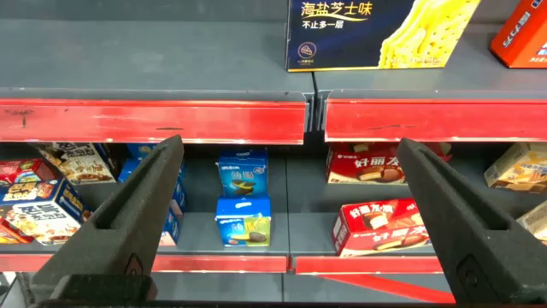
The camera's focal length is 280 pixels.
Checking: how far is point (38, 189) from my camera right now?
That's 48.9 cm.

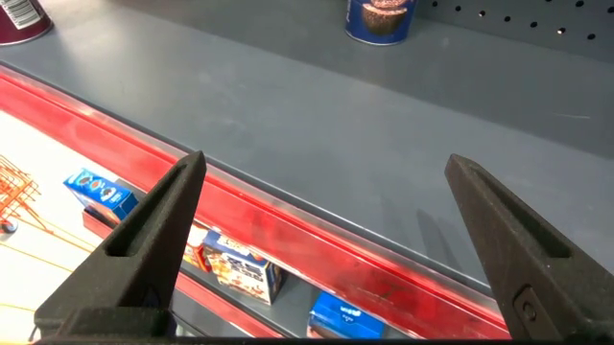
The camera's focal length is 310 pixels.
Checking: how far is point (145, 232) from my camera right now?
That's 8.5 cm.

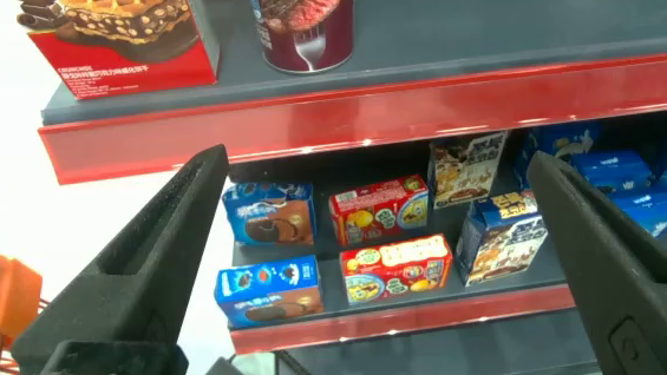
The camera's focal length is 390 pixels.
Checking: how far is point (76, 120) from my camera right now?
That's 23.8 cm.

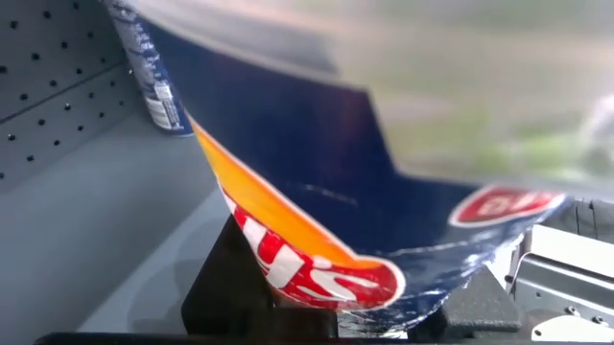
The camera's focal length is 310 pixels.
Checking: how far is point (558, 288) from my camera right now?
That's 38.0 cm.

